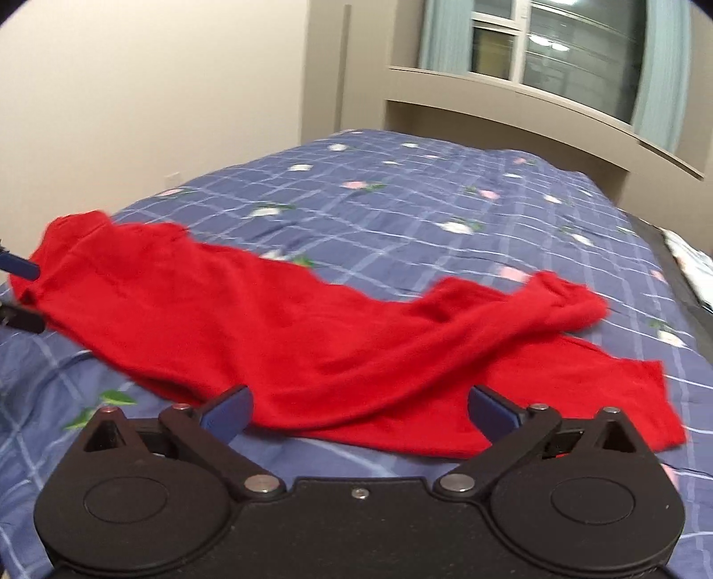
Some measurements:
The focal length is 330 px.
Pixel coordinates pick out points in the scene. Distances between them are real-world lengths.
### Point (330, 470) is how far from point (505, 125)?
72.4 inches.

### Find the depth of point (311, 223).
17.2 inches.

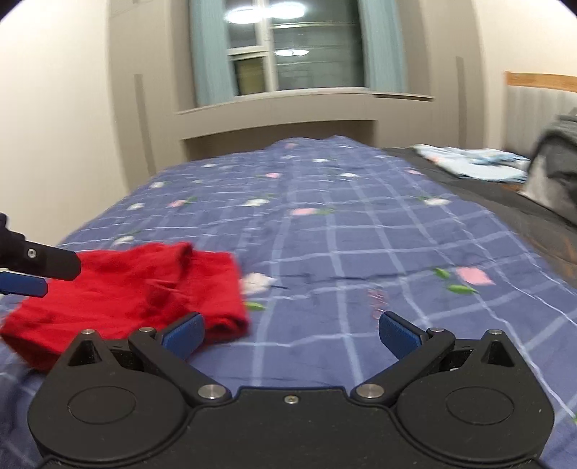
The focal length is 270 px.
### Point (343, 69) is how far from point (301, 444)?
106.9 inches.

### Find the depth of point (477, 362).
2.4 inches.

